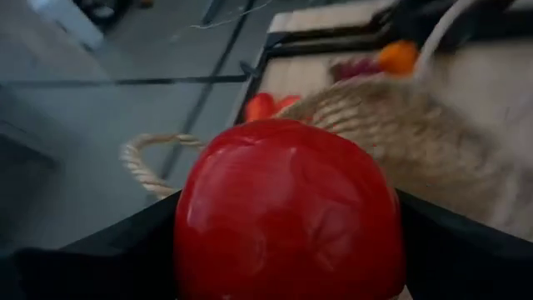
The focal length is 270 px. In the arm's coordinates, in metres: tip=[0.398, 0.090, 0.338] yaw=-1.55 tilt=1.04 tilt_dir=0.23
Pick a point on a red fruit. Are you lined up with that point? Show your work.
Red fruit: pixel (286, 207)
Spot straight below the gripper: (293, 199)
Error right in the image ≈ 0.007 m (measured in the arm's xy plane; from this camera angle, the point appears left of the landing spot)
Error up in the image ≈ -0.021 m
Image right, in the arm's axes = (cos(yaw), sin(yaw)) = (cos(-1.55), sin(-1.55)) = (0.021, -1.000)
Image up, in the arm's axes = (-sin(yaw), cos(yaw)) = (1.000, 0.021)
Move = error right × image right + error up × image up = 0.007 × (0.021, -1.000) + (-0.021) × (1.000, 0.021) = (-0.021, -0.007) m
Goal = tip + move = (0.398, 0.090) + (-0.021, -0.007) = (0.377, 0.083) m
Length of the move = √((-0.021)² + (-0.007)²) = 0.022 m
Lined up (within 0.02 m)? 0.022 ≥ 0.02, so no
